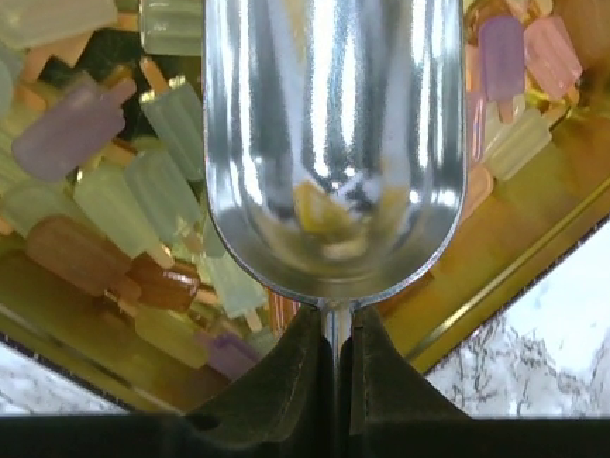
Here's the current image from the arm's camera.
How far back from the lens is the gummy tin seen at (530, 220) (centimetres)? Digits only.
18.4
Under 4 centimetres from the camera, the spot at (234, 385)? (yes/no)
no
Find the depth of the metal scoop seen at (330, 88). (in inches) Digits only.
4.9
